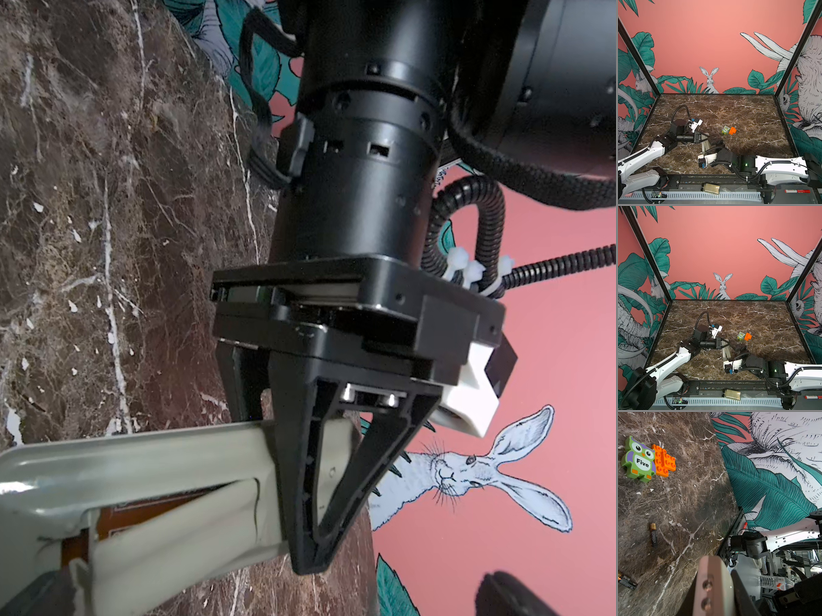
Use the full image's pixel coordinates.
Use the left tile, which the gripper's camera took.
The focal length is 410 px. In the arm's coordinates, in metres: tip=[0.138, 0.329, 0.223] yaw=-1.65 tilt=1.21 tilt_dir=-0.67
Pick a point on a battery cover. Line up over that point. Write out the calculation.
Battery cover: at (174, 550)
Going straight down, the gripper lands at: (149, 588)
Gap right in the image ~ 0.004 m
Gap up in the image ~ 0.008 m
Image right, in the arm's axes = (cos(yaw), sin(yaw)) = (cos(-1.65), sin(-1.65)) = (-0.079, -0.997)
Image up, in the arm's axes = (-sin(yaw), cos(yaw)) = (0.997, -0.079)
Move = gap right * image right + gap up * image up = 0.004 * (-0.079, -0.997) + 0.008 * (0.997, -0.079) = (0.008, -0.005) m
Goal = tip + move = (0.138, 0.329) + (0.008, -0.005) = (0.146, 0.324) m
Distance to move = sqrt(0.008**2 + (-0.005)**2) = 0.009 m
Lined up before moving (within 0.02 m)? 0.009 < 0.02, so yes
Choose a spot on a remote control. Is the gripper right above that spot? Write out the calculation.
Remote control: at (136, 480)
Going straight down, the gripper lands at: (149, 588)
Gap right in the image ~ -0.010 m
Gap up in the image ~ 0.025 m
Image right, in the arm's axes = (cos(yaw), sin(yaw)) = (cos(-1.65), sin(-1.65)) = (-0.079, -0.997)
Image up, in the arm's axes = (-sin(yaw), cos(yaw)) = (0.997, -0.079)
Move = gap right * image right + gap up * image up = -0.010 * (-0.079, -0.997) + 0.025 * (0.997, -0.079) = (0.026, 0.008) m
Goal = tip + move = (0.138, 0.329) + (0.026, 0.008) = (0.164, 0.337) m
Distance to move = sqrt(0.026**2 + 0.008**2) = 0.027 m
Lined up (within 0.02 m)? 0.027 >= 0.02, so no
